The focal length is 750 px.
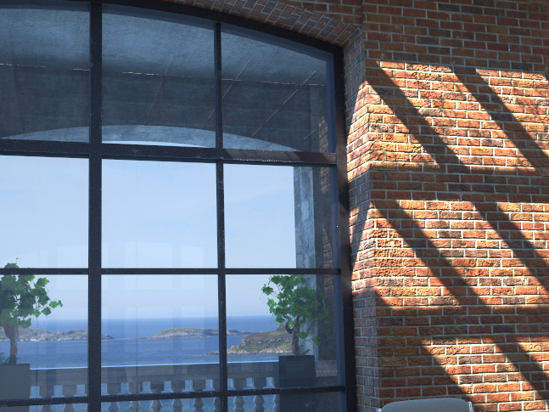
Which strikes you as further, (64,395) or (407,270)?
(407,270)

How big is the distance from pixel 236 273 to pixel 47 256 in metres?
1.27

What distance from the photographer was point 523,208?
542cm

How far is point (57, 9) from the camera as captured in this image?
5203 mm

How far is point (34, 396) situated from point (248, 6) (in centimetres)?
299

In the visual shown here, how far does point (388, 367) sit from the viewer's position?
16.1 feet

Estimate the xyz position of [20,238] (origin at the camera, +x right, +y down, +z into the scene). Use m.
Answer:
(-1.66, 0.21, 4.87)

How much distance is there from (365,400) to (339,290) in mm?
789

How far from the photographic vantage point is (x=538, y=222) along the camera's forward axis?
5.43 m

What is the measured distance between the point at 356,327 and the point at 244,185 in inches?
50.3

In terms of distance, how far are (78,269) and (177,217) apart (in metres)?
0.76

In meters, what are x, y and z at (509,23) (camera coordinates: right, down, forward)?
(1.73, -1.34, 5.65)

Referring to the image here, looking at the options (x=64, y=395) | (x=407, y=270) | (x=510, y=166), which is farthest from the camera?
(x=510, y=166)

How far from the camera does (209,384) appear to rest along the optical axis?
5.05 metres

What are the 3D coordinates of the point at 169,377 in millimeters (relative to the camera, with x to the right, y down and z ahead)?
(-706, 1150, 4985)

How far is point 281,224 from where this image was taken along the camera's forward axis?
539 centimetres

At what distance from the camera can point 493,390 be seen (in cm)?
511

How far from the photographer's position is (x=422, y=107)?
17.5 feet

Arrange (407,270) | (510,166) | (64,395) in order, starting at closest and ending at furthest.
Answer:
(64,395) < (407,270) < (510,166)

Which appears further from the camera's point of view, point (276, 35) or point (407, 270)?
point (276, 35)

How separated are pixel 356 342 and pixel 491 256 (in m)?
1.12

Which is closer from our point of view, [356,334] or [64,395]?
[64,395]

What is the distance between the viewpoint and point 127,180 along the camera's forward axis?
5.13 m
